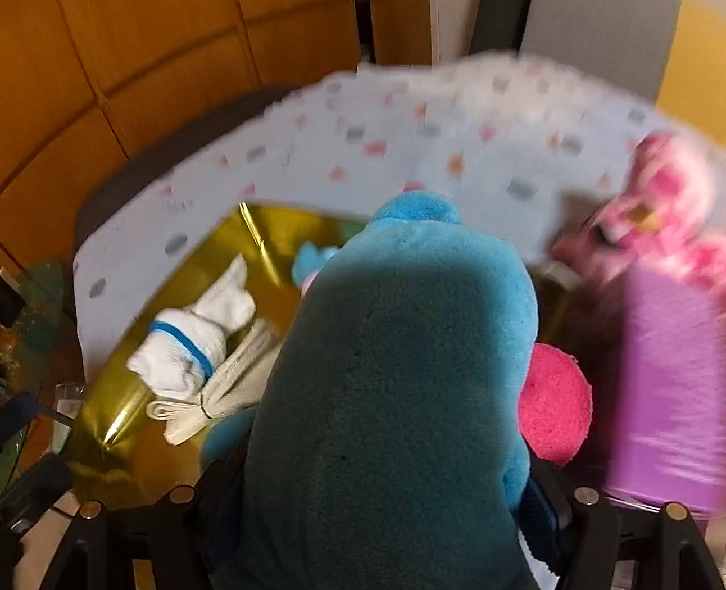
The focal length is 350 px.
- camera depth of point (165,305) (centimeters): 25.8
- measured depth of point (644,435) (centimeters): 8.0
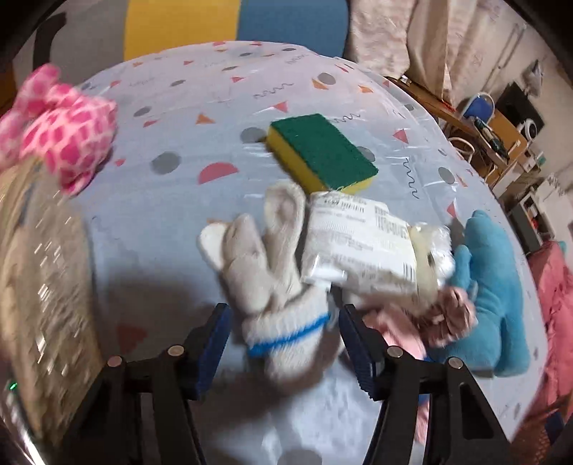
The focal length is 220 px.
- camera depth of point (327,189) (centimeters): 18.0
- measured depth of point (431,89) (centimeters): 62.5
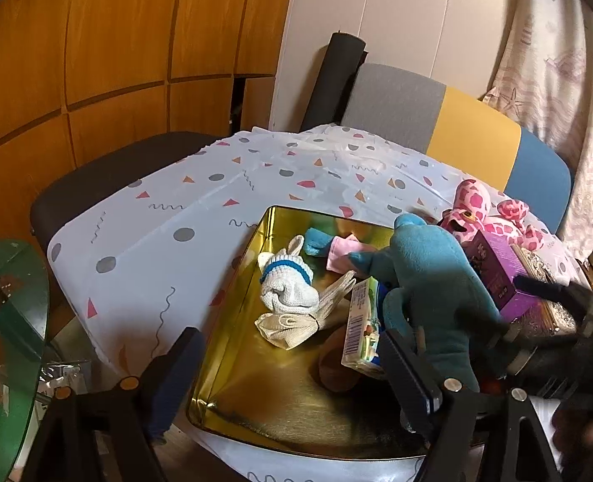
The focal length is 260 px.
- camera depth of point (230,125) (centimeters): 114.4
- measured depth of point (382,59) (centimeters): 99.1
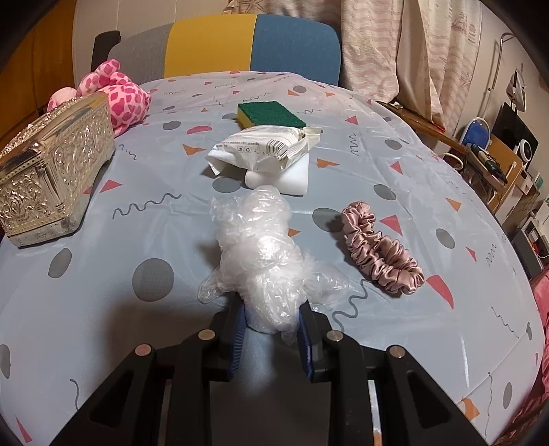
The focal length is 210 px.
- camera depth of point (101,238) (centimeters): 13.4
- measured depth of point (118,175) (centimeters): 19.2
